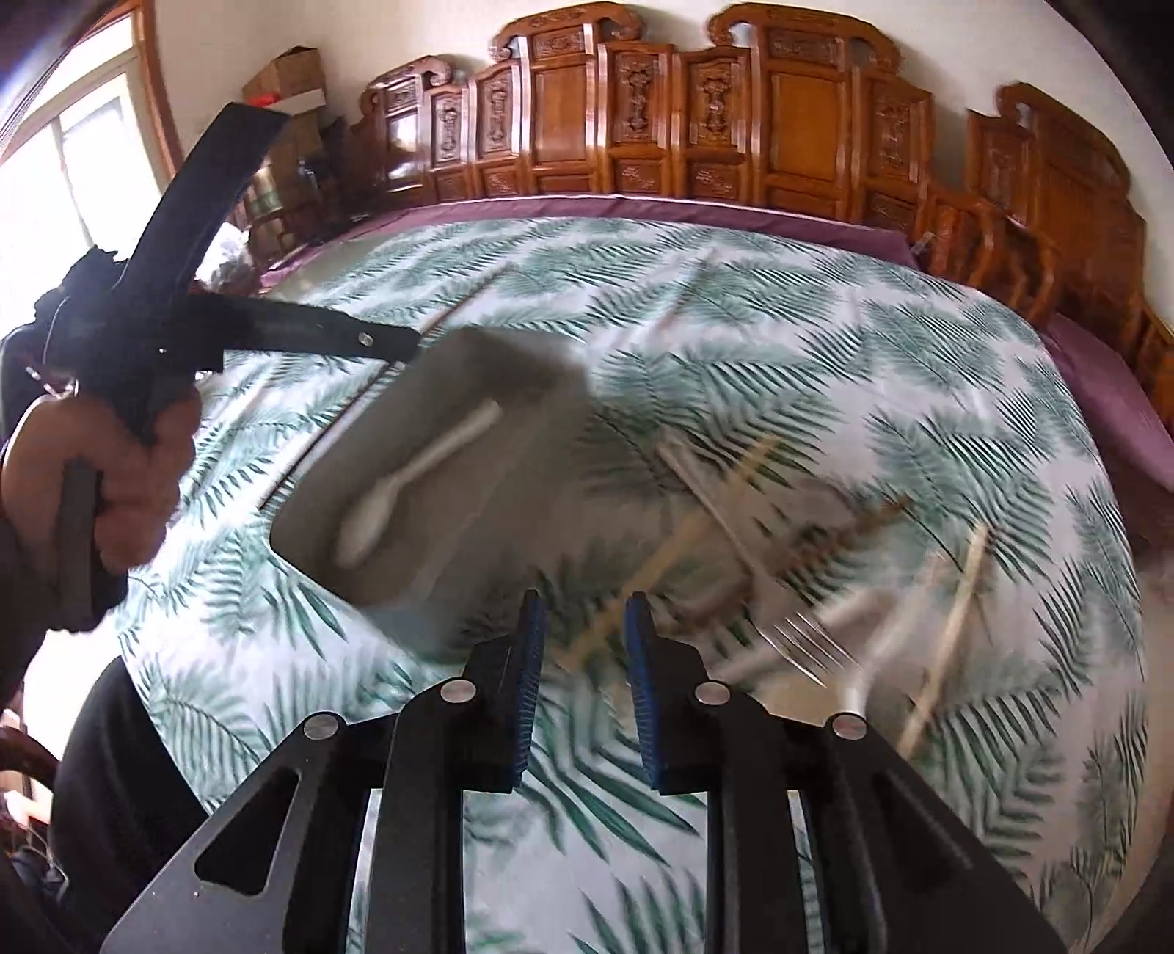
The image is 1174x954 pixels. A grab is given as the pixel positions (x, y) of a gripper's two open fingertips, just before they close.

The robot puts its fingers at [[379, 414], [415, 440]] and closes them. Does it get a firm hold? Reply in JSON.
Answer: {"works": true}

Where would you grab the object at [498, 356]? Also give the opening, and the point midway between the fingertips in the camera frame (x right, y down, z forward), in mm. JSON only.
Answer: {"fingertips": [[349, 647], [376, 597]], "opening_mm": 29, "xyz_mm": [-108, 62, 196]}

